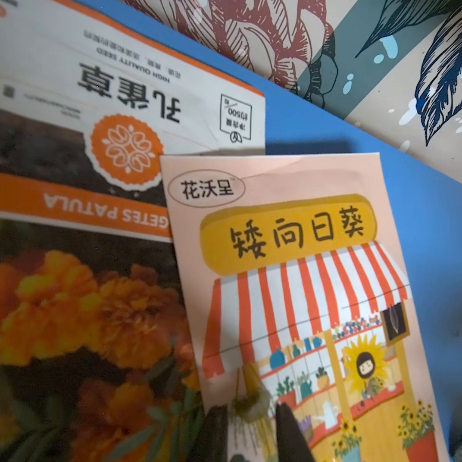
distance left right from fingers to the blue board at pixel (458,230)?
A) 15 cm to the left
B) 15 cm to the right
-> B
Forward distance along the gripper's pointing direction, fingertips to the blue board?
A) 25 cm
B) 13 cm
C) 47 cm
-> B
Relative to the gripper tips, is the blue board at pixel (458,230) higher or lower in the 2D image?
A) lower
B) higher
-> B
